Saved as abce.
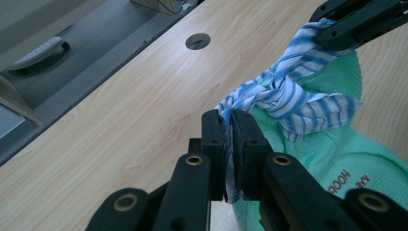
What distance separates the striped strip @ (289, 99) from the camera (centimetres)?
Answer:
10.1 cm
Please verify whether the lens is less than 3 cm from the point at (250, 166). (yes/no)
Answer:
no
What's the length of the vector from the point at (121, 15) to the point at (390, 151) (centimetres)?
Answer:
173.6 cm
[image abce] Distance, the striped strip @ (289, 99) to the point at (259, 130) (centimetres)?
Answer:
3.1 cm
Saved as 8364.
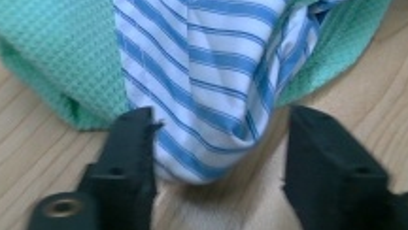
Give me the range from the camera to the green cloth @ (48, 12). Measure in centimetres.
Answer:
13.4 cm
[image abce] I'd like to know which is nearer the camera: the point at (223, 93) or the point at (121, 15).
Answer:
the point at (223, 93)
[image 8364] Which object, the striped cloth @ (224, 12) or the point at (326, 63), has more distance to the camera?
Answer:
the point at (326, 63)
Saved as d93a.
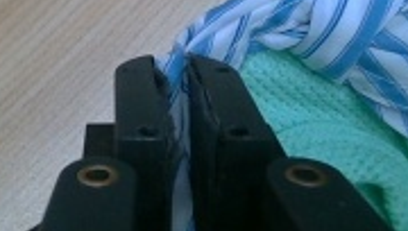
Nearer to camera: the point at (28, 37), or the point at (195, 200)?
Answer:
the point at (195, 200)
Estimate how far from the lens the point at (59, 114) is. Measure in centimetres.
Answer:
14.2 cm
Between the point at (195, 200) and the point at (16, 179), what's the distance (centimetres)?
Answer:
6.9 cm
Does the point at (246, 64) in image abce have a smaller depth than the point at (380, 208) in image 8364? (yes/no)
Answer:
no
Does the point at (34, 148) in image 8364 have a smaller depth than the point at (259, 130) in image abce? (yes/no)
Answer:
no
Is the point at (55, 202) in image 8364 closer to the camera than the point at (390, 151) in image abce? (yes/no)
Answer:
yes
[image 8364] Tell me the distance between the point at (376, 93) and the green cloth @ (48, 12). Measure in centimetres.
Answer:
11.5 cm
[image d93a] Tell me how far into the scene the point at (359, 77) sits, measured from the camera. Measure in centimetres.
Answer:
12.0 cm
